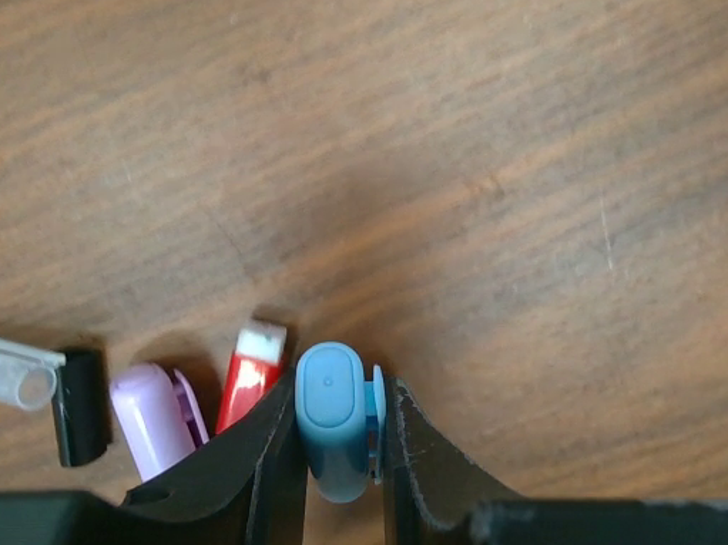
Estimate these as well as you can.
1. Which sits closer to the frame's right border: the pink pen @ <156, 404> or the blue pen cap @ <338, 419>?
the blue pen cap
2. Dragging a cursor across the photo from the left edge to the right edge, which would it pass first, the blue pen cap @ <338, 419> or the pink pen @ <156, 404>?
the pink pen
